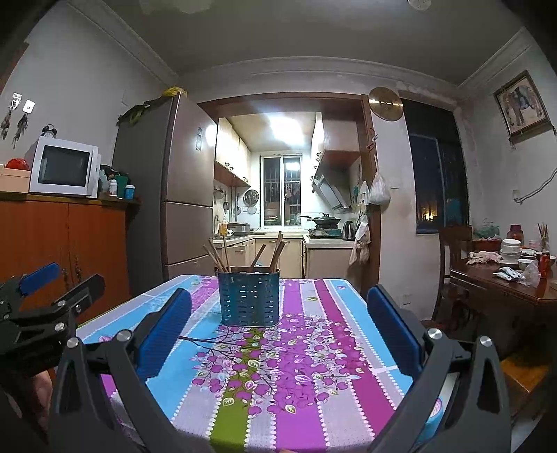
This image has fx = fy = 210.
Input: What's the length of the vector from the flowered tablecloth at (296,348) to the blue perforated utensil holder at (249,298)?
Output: About 0.16 metres
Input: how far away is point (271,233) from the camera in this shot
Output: About 3.65 metres
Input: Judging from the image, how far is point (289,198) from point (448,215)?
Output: About 2.82 metres
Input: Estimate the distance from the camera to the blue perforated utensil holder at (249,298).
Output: About 0.48 metres
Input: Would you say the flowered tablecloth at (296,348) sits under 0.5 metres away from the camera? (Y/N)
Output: Y
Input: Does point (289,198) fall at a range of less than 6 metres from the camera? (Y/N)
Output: Y
